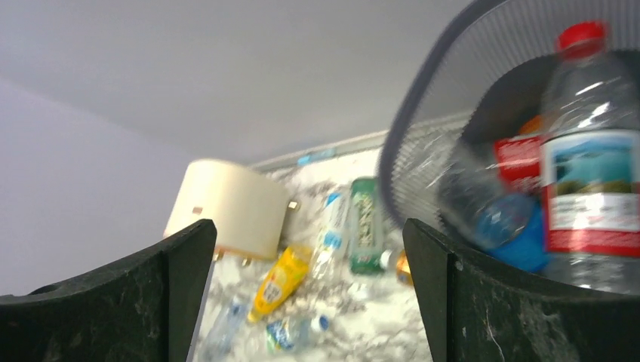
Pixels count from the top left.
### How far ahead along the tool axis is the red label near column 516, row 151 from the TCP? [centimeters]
The red label near column 516, row 151 is 14.1 cm ahead.

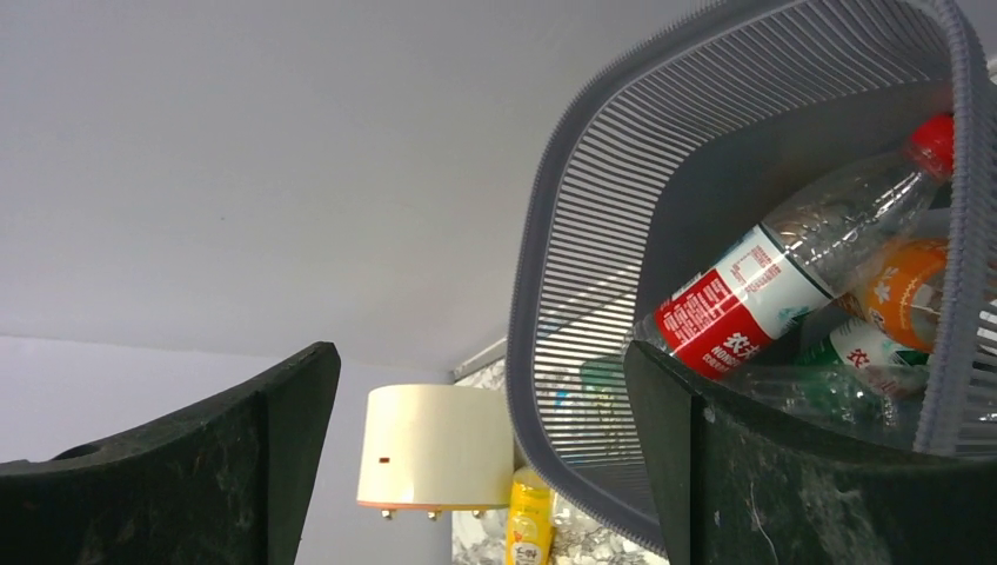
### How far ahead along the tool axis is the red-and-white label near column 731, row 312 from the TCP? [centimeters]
The red-and-white label near column 731, row 312 is 10.0 cm ahead.

